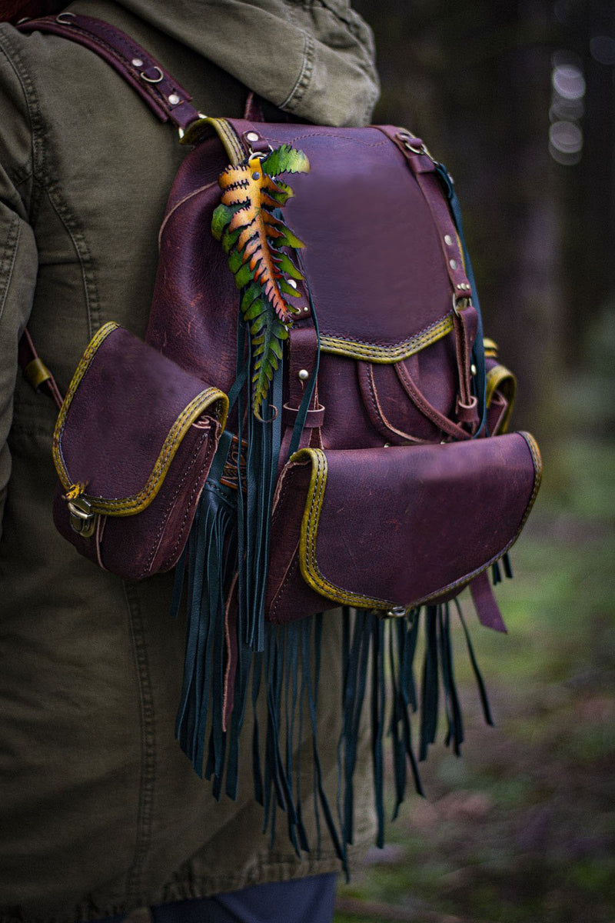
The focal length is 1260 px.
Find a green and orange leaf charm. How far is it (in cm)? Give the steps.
Location: (261, 253)
Edges: (257, 157), (259, 417)
Size in the image = sqrt((259 - 257)^2 + (417 - 157)^2) = 260 px
True size ≈ 19.6 cm
Distance = focal length * true size / size in the image = 1260 * 19.6 / 260 = 95.0 cm
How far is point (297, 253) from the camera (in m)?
0.980
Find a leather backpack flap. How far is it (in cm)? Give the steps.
Location: (399, 520)
Edges: (272, 571), (540, 479)
Size in the image = sqrt((540 - 272)^2 + (571 - 479)^2) = 283 px
True size ≈ 22.2 cm
Distance = focal length * true size / size in the image = 1260 * 22.2 / 283 = 98.8 cm
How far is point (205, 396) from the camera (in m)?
0.922
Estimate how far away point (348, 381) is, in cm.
99.0
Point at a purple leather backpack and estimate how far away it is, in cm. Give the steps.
Location: (299, 434)
Edges: (254, 104), (344, 860)
Size in the image = sqrt((344 - 254)^2 + (860 - 104)^2) = 761 px
True size ≈ 59.6 cm
Distance = focal length * true size / size in the image = 1260 * 59.6 / 761 = 98.7 cm
